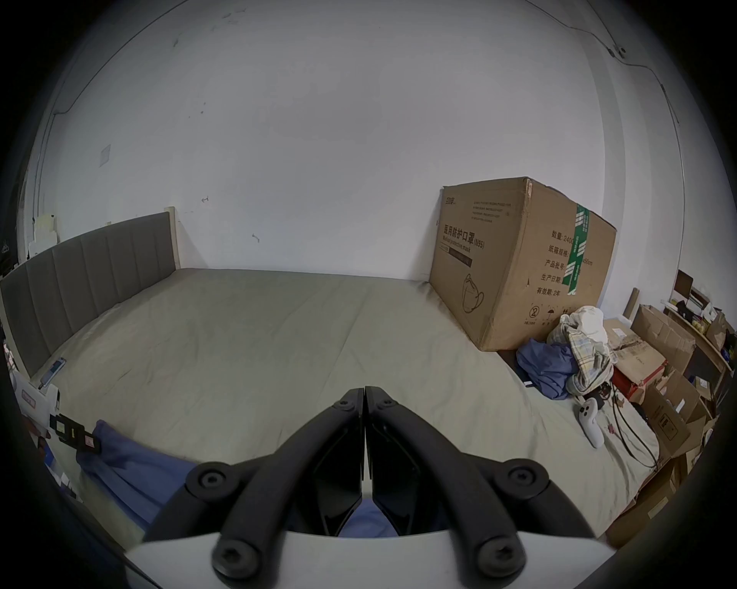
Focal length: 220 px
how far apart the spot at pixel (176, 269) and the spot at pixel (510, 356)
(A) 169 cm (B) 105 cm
A

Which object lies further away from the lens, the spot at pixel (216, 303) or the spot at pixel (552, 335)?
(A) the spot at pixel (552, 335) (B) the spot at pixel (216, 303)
B

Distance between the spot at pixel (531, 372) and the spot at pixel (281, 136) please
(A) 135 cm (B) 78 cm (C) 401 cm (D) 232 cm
A

